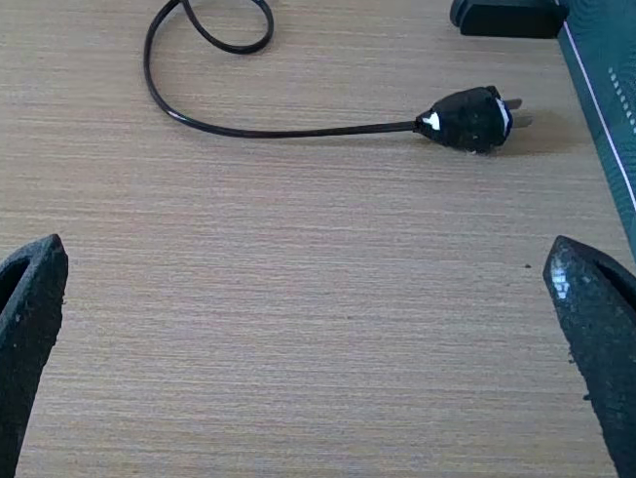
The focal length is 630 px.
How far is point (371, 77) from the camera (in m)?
0.381
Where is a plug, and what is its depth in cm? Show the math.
Location: (469, 120)
Endpoints: (456, 93), (486, 152)
Apparent size = sqrt((486 - 456)**2 + (152 - 93)**2) = 66 px
True size ~ 3.7 cm
Depth = focal length * true size / apparent size = 630 * 3.7 / 66 = 35.3 cm
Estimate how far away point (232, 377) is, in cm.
28.1
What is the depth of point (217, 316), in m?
0.295
